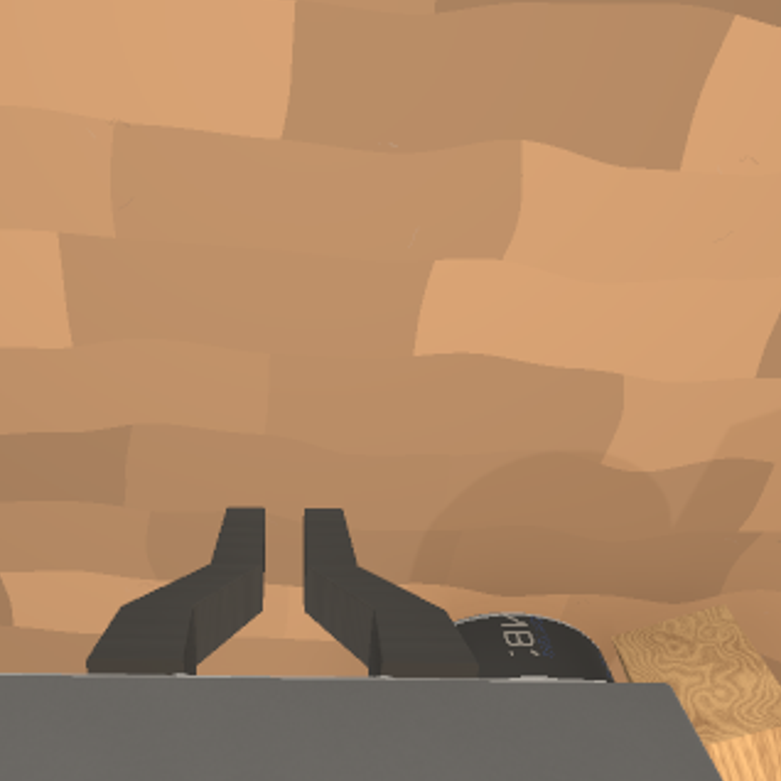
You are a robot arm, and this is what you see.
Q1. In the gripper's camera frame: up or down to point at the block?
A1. down

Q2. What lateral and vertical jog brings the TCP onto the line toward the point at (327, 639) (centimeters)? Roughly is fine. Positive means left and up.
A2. (-2, -10)

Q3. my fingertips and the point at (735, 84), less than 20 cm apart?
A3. yes

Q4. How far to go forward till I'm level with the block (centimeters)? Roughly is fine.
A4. 2

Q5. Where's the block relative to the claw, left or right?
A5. right

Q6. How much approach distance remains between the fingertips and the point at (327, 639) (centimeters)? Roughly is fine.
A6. 6

